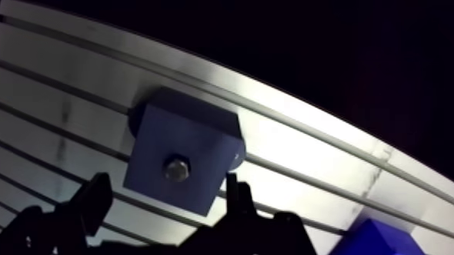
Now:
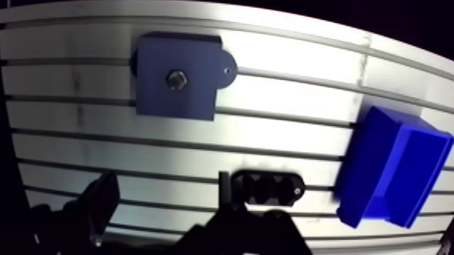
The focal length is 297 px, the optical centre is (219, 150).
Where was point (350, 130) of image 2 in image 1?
[338, 236]
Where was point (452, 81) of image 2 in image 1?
[452, 205]
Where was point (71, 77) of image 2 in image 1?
[61, 105]
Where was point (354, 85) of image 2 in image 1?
[358, 196]
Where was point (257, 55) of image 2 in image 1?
[270, 145]
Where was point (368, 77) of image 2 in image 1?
[375, 191]
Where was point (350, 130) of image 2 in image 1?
[338, 237]
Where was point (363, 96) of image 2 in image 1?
[363, 207]
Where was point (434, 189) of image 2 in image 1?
out of view
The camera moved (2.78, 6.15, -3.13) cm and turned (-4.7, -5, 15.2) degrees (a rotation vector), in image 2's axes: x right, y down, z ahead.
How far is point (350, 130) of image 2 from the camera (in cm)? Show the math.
Match in image 1: (338, 237)
Lens distortion: too large to triangulate
Depth by eye ≈ 36.0 cm
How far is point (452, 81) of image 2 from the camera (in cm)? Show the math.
Match in image 1: (452, 205)
Lens distortion: too large to triangulate
Depth by eye ≈ 32.4 cm
